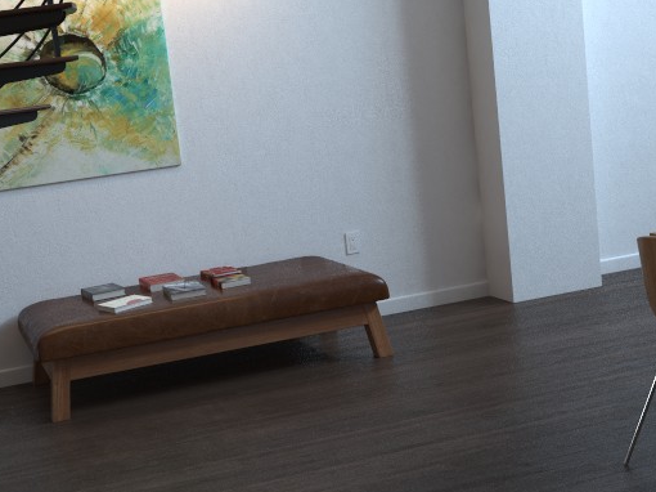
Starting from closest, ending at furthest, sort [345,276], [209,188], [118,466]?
[118,466], [345,276], [209,188]

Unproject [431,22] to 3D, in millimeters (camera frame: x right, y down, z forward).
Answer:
(602, -1310, 6790)

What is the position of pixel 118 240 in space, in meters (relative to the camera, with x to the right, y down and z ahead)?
(-1.16, -0.03, 6.26)

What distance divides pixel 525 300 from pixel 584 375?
5.41ft

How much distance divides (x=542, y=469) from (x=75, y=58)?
2459 millimetres

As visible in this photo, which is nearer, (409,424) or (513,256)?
(409,424)

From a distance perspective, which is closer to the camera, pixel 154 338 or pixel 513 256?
pixel 154 338

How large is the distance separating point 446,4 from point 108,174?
7.36 ft

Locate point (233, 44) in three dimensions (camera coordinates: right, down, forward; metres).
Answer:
(-0.53, -1.12, 6.37)

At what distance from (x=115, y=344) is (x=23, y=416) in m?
0.60

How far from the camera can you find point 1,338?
6082 mm

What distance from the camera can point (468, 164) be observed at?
22.9ft

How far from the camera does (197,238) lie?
6.42 metres

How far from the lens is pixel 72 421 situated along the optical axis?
5.31 metres

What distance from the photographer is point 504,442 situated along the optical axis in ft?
14.6

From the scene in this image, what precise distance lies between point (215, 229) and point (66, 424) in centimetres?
161

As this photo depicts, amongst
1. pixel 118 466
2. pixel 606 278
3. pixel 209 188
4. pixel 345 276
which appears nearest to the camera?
pixel 118 466

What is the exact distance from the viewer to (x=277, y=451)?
4609mm

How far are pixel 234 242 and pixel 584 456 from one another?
2814 mm

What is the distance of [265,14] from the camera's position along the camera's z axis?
6423mm

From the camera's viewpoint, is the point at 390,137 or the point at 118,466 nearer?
the point at 118,466

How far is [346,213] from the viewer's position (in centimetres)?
673

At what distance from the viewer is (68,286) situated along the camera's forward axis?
20.3 ft
